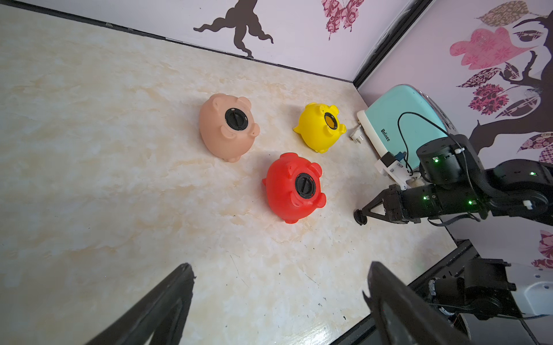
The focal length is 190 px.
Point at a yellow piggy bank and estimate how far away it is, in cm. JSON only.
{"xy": [319, 127], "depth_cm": 46.4}
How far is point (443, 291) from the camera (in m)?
0.418
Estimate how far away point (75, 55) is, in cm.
38.4
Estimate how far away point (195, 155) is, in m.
0.384
